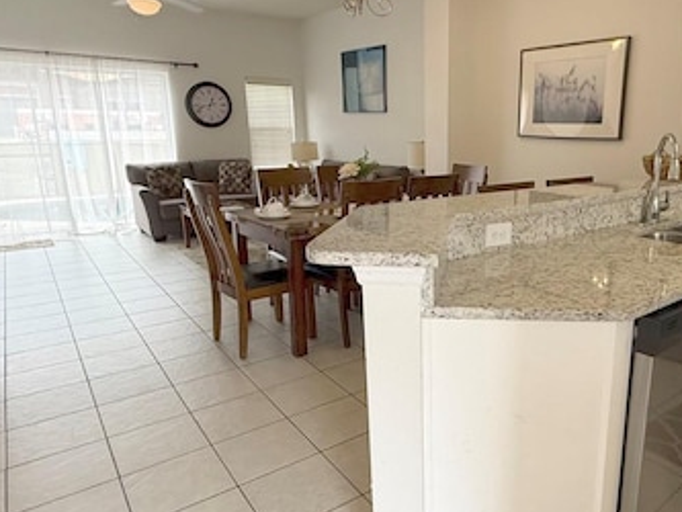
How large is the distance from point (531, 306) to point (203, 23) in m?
6.96

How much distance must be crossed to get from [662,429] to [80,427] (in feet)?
7.78

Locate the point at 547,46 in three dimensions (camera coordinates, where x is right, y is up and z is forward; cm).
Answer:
(162, 163, 376)

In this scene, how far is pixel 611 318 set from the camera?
1091mm

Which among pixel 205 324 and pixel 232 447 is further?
pixel 205 324

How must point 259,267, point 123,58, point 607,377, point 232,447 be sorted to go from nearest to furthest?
point 607,377, point 232,447, point 259,267, point 123,58

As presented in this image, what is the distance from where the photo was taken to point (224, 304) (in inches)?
160

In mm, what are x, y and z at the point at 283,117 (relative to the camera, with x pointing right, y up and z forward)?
(-710, 2003, 7848)

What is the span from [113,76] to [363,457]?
608cm

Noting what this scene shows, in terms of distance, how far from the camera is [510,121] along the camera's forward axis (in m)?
4.22

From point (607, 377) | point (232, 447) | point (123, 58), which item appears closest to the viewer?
point (607, 377)

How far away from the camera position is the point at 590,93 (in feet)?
11.4

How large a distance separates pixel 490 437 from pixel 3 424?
2.31 meters

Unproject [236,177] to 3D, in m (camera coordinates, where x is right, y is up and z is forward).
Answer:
(-1.20, 1.00, 7.00)

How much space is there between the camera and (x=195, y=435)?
2.41 m

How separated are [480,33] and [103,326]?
144 inches

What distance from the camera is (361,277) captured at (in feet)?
3.96

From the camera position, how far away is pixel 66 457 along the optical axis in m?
2.37

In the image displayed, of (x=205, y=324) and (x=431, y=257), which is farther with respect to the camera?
(x=205, y=324)

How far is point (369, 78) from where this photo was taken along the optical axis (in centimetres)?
625

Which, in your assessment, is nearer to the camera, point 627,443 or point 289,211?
point 627,443

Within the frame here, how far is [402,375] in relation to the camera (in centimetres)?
124

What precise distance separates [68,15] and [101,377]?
503cm
